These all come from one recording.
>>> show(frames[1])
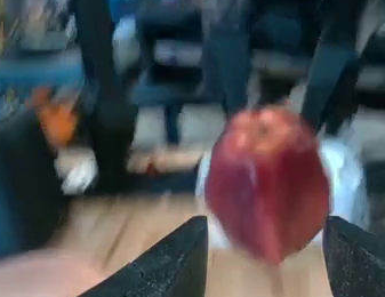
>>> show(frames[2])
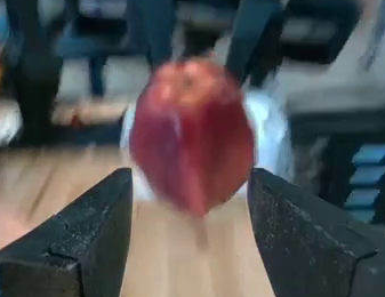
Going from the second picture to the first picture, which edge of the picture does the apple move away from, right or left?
Left.

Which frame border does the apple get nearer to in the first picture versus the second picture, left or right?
Right.

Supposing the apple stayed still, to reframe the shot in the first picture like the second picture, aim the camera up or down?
Down.

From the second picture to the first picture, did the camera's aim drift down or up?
Up.

